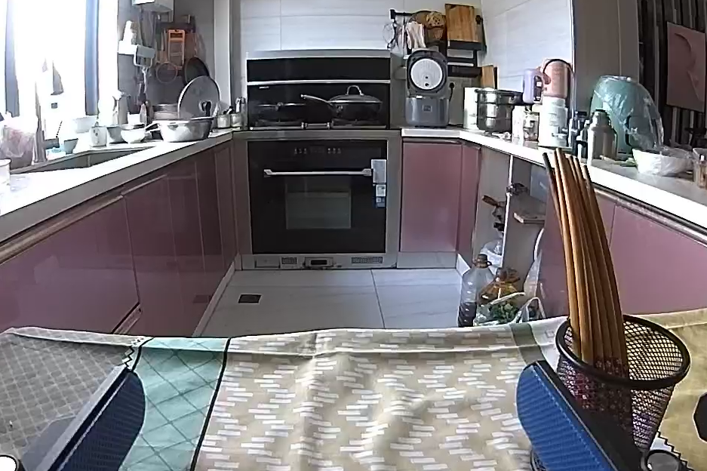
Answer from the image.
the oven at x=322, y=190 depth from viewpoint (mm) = 2529
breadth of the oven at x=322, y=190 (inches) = 32.6
